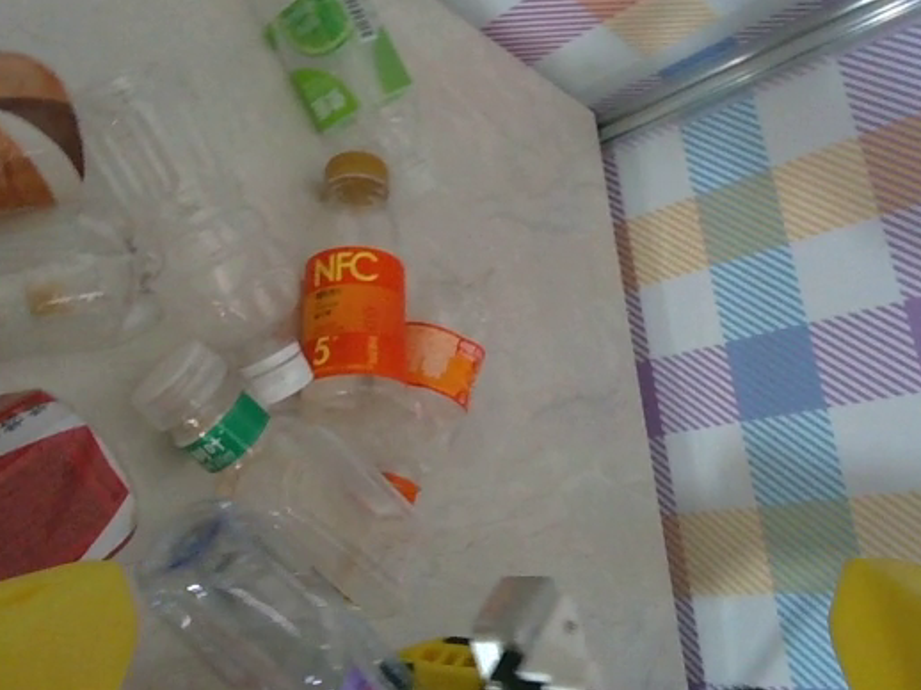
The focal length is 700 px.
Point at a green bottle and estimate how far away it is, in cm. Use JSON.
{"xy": [335, 47], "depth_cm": 41.8}
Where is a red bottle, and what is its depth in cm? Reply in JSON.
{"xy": [15, 482], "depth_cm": 21.9}
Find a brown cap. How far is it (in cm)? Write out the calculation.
Position in the image: (356, 175)
Edges: (324, 179), (388, 179)
Size in pixels = 388 − 324 = 64 px
Actual size ≈ 3.9 cm
Depth = focal length × actual size / size in pixels = 700 × 3.9 / 64 = 42.7 cm
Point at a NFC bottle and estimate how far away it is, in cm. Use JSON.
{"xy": [352, 313], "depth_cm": 37.2}
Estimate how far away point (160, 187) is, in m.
0.300
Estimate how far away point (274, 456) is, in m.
0.359
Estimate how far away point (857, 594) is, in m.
0.088
